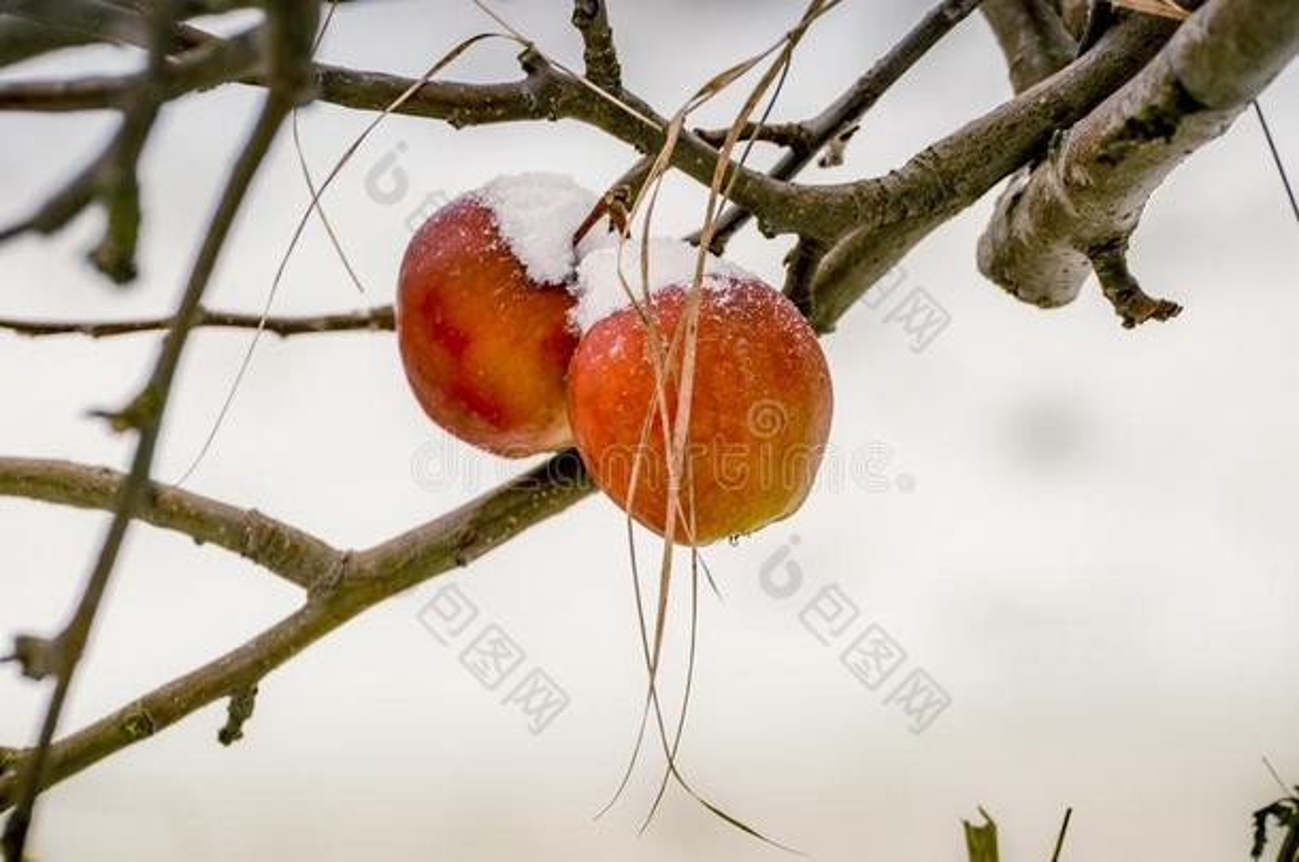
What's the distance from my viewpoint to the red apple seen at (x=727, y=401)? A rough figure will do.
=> 0.47 meters
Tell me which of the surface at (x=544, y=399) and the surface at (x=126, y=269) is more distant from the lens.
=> the surface at (x=544, y=399)
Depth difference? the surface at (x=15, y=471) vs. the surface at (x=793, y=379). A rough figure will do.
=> 0.09 meters
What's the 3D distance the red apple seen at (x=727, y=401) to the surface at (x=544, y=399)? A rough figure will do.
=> 0.07 meters
